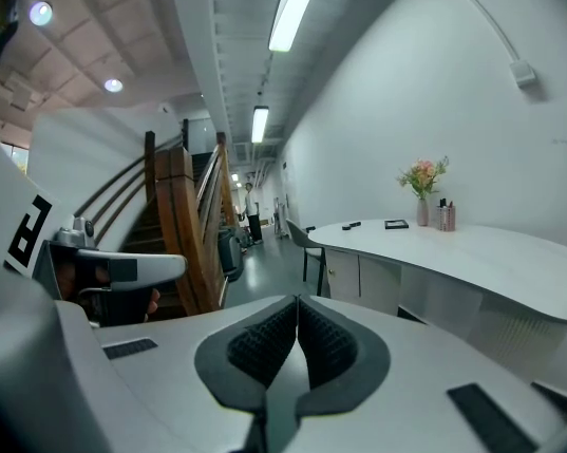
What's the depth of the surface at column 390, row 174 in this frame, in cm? roughly 91.0cm
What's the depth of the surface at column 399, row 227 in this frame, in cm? roughly 68.2cm
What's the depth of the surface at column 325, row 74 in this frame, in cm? roughly 131.6cm
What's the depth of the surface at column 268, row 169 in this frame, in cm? roughly 445.0cm
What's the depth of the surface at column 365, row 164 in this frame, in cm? roughly 112.2cm
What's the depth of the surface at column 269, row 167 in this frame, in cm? roughly 443.4cm
